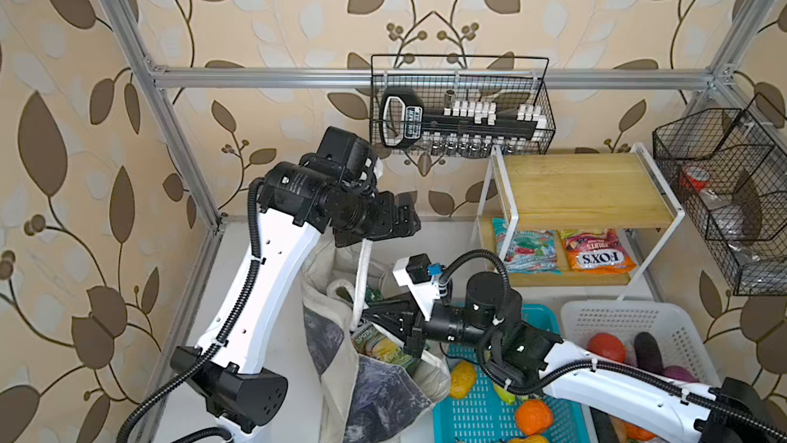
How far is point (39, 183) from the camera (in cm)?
66.9
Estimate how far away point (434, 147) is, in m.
0.892
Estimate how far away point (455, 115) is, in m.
0.839
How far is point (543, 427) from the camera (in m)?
0.821
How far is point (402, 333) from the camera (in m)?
0.658
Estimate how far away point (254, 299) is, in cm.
47.5
